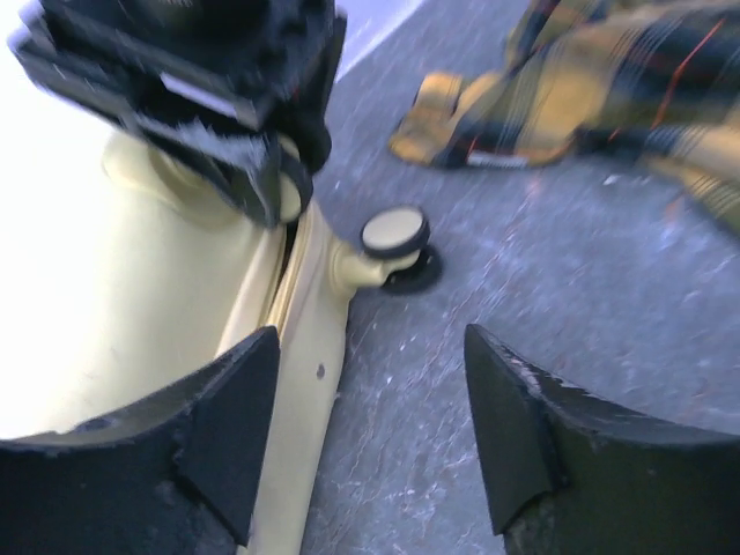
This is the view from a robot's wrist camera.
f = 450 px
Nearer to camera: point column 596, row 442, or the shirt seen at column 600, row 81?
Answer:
point column 596, row 442
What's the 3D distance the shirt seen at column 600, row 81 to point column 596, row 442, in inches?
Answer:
13.2 in
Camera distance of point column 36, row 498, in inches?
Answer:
1.8 in
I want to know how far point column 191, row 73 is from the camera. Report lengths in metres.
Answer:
0.163 m
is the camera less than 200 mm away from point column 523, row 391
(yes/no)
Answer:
yes
